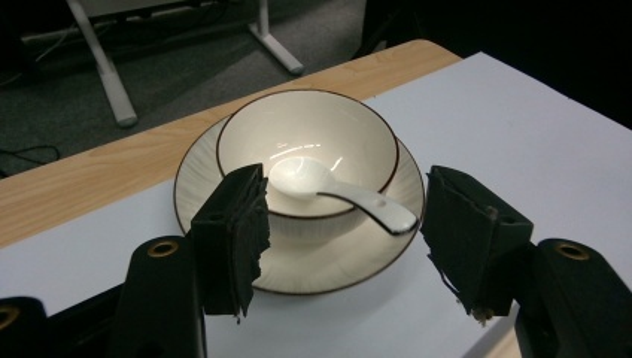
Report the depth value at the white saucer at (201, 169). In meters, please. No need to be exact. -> I'd say 0.25 m.
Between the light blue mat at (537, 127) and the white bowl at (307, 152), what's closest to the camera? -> Should be the white bowl.
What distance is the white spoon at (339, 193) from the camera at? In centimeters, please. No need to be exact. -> Roughly 19 cm from the viewpoint.
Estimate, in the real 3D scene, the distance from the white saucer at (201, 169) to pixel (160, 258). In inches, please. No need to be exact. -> I'd say 8 in.
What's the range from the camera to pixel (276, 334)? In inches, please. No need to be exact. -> It's roughly 8 in from the lens.
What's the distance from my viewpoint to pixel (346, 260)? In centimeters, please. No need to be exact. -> Close to 22 cm.
